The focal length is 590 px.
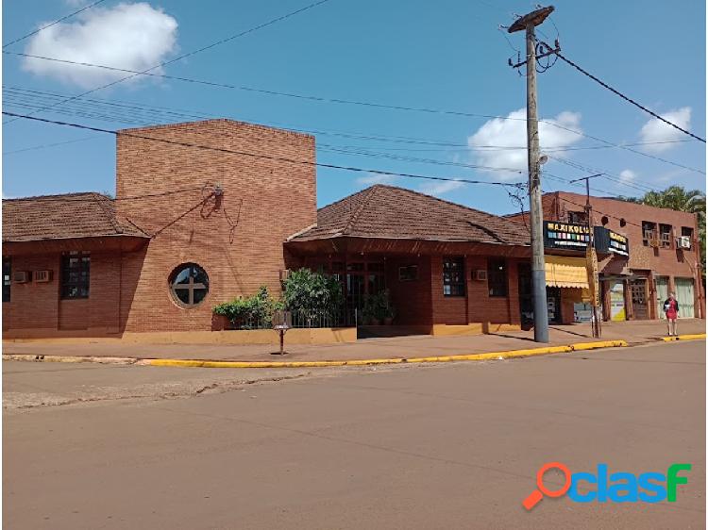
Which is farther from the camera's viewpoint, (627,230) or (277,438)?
(627,230)

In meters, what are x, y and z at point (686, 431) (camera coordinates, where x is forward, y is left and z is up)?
(6.62, -3.76, -1.88)

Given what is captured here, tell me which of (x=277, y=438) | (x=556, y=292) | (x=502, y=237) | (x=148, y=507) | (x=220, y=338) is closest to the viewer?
(x=148, y=507)

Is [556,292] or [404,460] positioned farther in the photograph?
[556,292]

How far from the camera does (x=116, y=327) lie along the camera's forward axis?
19.4 metres

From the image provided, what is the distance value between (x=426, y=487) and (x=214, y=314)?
15.1m

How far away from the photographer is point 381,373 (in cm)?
1258

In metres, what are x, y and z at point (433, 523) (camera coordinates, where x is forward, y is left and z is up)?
(4.01, -0.55, -1.77)

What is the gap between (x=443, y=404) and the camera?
855cm

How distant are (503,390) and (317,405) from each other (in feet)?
10.6

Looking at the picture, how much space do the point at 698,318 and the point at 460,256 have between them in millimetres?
24009

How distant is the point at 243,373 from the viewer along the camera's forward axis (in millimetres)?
12688

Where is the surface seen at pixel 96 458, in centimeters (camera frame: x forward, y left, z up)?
(575, 252, -190)

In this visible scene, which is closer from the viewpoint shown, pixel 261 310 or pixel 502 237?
pixel 261 310

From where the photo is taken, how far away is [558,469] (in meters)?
5.24

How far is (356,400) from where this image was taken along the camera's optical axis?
9008 millimetres

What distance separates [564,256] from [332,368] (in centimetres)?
1526

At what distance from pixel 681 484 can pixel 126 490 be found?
454cm

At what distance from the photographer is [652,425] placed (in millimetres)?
6906

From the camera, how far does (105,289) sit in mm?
19625

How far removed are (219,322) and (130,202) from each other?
17.3ft

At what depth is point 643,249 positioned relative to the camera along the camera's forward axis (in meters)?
33.5

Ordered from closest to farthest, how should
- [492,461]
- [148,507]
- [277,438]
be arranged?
[148,507] < [492,461] < [277,438]
